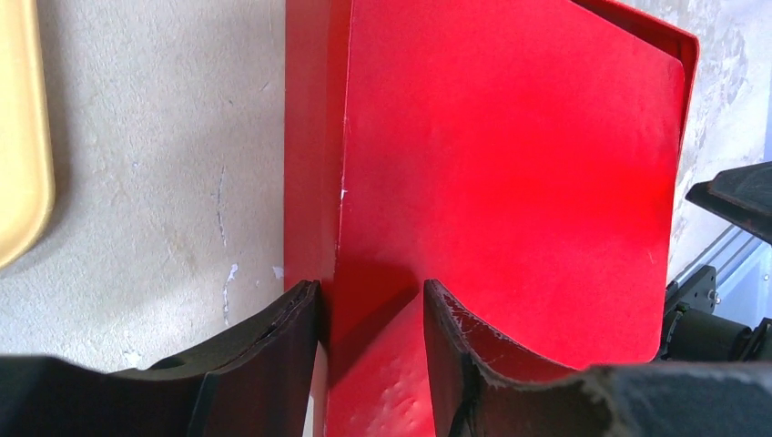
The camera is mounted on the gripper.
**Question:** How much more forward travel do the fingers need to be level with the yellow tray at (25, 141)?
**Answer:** approx. 3.0cm

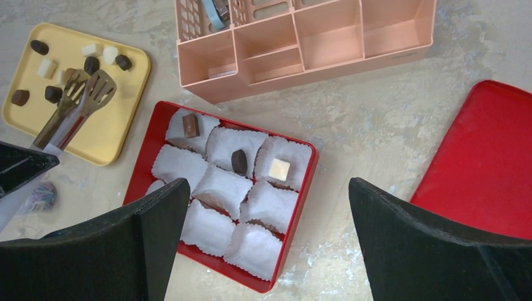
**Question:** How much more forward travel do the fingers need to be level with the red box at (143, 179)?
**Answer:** approx. 15.5cm

